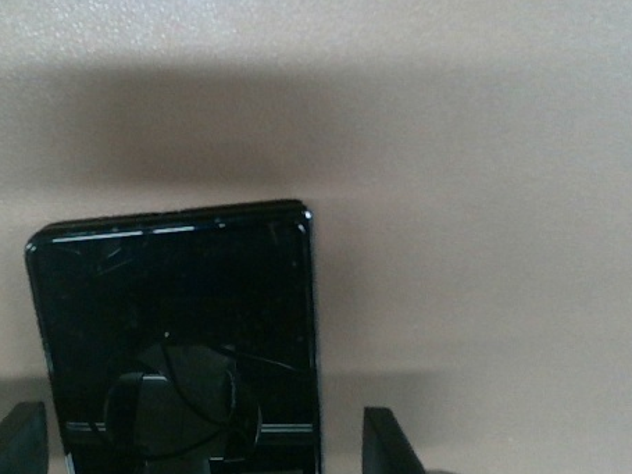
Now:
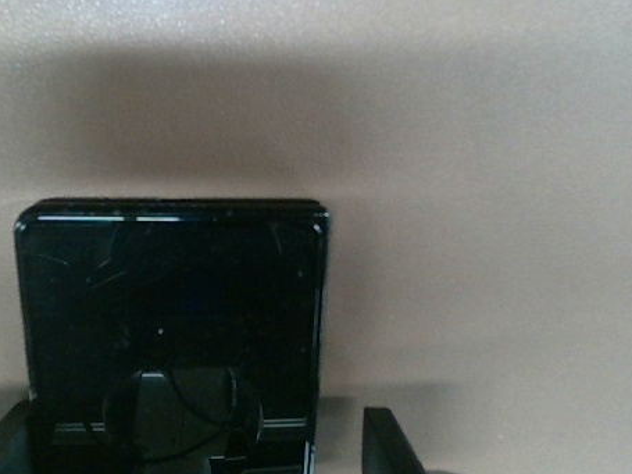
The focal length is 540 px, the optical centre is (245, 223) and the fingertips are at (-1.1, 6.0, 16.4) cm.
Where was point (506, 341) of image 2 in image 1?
[498, 339]
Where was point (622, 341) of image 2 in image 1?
[613, 341]
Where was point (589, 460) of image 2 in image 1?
[586, 459]
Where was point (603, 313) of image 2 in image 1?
[593, 314]
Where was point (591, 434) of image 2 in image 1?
[586, 433]
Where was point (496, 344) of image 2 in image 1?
[489, 341]
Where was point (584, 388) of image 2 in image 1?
[578, 387]
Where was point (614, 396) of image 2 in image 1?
[608, 396]
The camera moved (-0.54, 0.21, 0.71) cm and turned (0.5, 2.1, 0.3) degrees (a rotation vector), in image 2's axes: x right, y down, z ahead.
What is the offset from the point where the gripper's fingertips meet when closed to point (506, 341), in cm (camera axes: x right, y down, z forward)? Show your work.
In image 1: (498, 339)
Lens distortion: small
With the camera's turn undone = (498, 339) rotated by (-0.5, -2.1, -0.3) degrees = (475, 341)
Disparity in x = 475 - 506 = -31 px
Pixels from centre = 475 - 245 = 230 px
Depth = (focal length × move right - pixels from centre × move ahead) / disparity = (540 × (-0.54) - 230 × 0.71) / (-31) = (-291.6 - 163.3) / (-31) = -454.9 / (-31) = 14.7 cm
Right of the camera = (x - centre x) × depth / focal length = (506 - 245) × 14.7 / 540 = 7.1 cm
Down from the camera = (y - centre y) × depth / focal length = (341 - 223) × 14.7 / 540 = 3.2 cm
From the fingertips = (right, down, depth) - fingertips = (7.1, 3.2, 14.7) - (-1.1, 6.0, 16.4) = (8.2, -2.8, -1.7) cm
Between the fingers? no
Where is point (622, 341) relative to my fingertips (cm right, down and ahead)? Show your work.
In image 1: (613, 341)
Lens distortion: small
With the camera's turn undone = (613, 341) rotated by (-0.5, -2.1, -0.3) degrees = (586, 341)
Disparity in x = 586 - 622 = -36 px
Pixels from centre = 586 - 245 = 341 px
Depth = (focal length × move right - pixels from centre × move ahead) / disparity = (540 × (-0.54) - 341 × 0.71) / (-36) = (-291.6 - 242.11) / (-36) = -533.71 / (-36) = 14.8 cm
Right of the camera ≈ 10.5 cm
Down from the camera ≈ 3.3 cm
From the fingertips = (right, down, depth) - fingertips = (10.5, 3.3, 14.8) - (-1.1, 6.0, 16.4) = (11.6, -2.7, -1.6) cm
Between the fingers? no
